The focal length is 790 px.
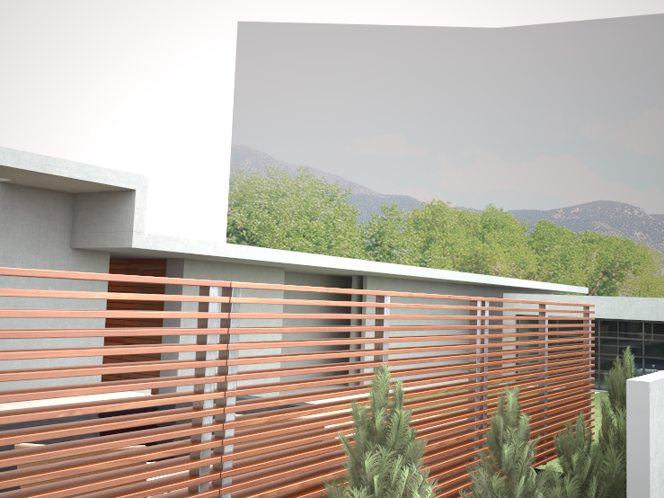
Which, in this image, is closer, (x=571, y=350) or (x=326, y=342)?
(x=326, y=342)

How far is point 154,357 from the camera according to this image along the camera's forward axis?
55.6 feet

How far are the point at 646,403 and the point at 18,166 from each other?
27.4 ft

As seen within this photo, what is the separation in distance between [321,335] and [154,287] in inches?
256

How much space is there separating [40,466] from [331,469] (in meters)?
2.30

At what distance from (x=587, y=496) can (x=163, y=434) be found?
15.2 feet

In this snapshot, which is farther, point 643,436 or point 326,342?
point 643,436

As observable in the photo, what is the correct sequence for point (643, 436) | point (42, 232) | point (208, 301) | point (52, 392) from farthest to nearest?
point (42, 232), point (643, 436), point (208, 301), point (52, 392)

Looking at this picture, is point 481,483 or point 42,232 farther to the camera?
point 42,232

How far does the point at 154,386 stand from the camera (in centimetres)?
392

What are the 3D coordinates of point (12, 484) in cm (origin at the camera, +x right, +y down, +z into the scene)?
(-130, 96, 326)

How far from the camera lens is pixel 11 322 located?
1236cm

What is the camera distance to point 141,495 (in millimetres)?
3854

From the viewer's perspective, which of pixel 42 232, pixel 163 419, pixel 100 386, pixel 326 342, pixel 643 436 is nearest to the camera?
pixel 100 386

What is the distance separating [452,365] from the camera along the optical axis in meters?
6.95

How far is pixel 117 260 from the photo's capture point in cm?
1708

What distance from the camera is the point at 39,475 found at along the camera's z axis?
11.1 feet

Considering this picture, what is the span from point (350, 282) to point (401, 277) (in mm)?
2089

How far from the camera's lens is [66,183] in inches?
478

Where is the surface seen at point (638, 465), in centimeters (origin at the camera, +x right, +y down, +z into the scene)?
(249, 176, 659)

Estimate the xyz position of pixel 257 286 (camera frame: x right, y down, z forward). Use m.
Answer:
(-0.43, 0.21, 4.60)

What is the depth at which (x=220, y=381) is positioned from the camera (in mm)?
4330

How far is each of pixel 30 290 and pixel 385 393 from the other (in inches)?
74.7
